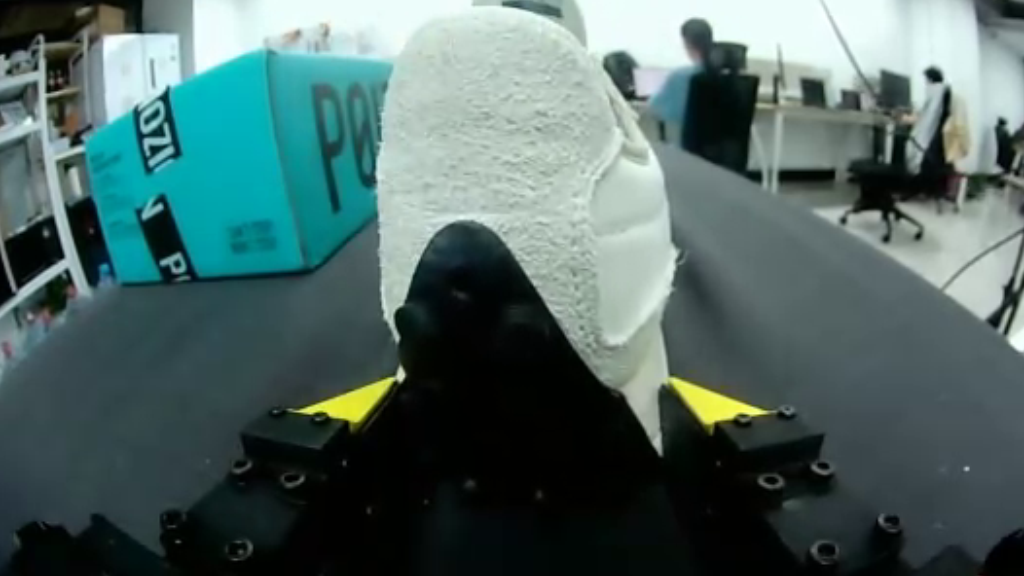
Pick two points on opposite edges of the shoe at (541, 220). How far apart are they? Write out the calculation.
Real size ~ 6.6 cm
Edges: (378, 209), (668, 229)
Apparent size = sqrt((668 - 378)**2 + (229 - 209)**2) = 291 px
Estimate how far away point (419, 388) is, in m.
0.084
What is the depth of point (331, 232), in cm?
29.0
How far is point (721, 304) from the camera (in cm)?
18.3
